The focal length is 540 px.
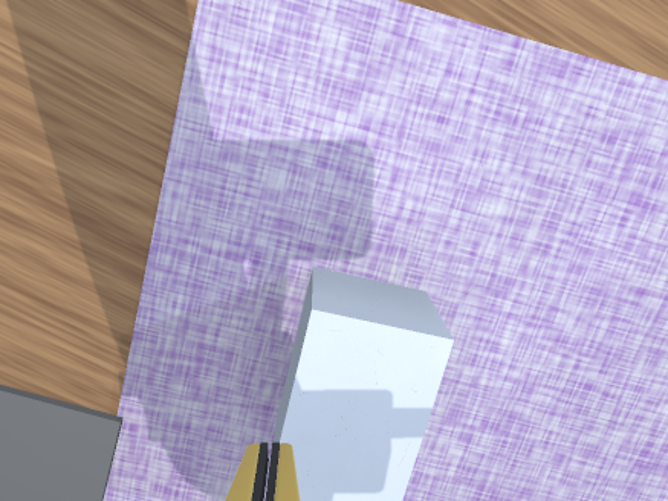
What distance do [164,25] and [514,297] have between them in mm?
182

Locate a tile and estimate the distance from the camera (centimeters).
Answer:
[14,468], 25.0 centimeters

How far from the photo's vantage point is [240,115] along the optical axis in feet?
0.709

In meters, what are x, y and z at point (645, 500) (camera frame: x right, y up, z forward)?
(0.152, -0.122, 0.269)

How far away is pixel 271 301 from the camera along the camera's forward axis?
23.7cm

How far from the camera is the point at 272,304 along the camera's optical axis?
0.237 meters

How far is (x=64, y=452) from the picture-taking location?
249 mm

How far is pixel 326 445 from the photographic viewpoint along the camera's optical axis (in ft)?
0.651

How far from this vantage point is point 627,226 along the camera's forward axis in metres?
0.233

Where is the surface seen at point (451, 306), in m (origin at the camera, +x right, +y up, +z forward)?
(0.051, -0.024, 0.240)

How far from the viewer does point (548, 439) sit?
259mm

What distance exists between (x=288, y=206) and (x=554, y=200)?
0.363ft

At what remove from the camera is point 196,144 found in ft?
0.717

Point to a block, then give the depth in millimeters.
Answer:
(361, 391), 193 millimeters

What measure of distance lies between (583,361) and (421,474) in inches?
3.62
